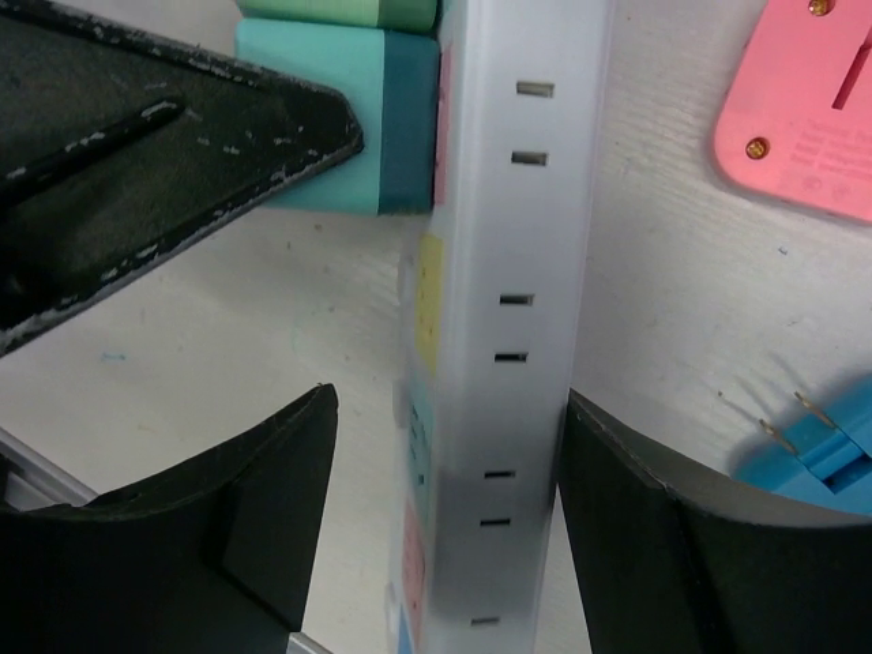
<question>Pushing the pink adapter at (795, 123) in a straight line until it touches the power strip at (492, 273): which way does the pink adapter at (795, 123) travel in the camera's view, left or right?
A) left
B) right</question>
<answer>A</answer>
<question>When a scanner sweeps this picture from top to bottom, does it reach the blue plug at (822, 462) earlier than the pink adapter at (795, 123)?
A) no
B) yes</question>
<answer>A</answer>
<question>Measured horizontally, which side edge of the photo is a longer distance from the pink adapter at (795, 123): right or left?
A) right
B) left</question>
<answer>B</answer>
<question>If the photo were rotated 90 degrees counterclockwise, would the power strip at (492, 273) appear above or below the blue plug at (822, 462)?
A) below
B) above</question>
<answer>A</answer>
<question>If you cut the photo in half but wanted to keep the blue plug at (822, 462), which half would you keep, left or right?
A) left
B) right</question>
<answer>B</answer>
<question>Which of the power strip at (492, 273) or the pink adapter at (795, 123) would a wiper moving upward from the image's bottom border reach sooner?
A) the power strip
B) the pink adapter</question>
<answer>A</answer>
